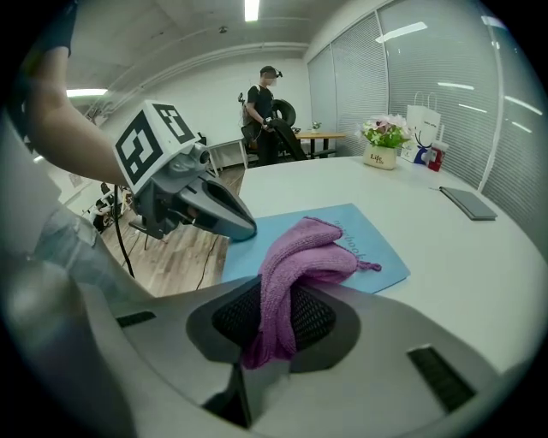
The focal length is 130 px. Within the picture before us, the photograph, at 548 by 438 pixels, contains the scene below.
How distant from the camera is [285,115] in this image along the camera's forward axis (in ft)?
2.120

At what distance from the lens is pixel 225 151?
10.429ft

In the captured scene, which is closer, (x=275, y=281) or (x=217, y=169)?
(x=275, y=281)

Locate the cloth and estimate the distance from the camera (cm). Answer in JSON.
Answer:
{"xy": [300, 256], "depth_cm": 9.6}

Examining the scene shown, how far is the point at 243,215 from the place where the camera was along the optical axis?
0.179 meters

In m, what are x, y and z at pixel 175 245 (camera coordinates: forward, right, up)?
(1.352, -1.246, -0.381)

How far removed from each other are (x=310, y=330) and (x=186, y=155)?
0.211 m

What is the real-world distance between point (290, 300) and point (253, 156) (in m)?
3.812

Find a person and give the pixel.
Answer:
(269,112)

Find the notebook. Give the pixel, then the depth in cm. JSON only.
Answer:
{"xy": [360, 236], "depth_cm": 15.8}

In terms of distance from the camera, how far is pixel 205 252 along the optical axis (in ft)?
4.073

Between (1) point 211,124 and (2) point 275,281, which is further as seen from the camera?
(1) point 211,124

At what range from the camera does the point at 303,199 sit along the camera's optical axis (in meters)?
0.263

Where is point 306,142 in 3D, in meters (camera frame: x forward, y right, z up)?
(2.863, 0.751, 1.759)

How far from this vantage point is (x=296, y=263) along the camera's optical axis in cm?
9.1

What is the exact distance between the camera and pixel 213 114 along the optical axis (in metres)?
2.569

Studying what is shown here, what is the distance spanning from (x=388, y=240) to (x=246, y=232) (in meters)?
0.203

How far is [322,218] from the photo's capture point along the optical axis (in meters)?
0.198

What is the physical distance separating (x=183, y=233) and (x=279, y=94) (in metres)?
3.620

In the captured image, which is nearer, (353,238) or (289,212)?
(353,238)
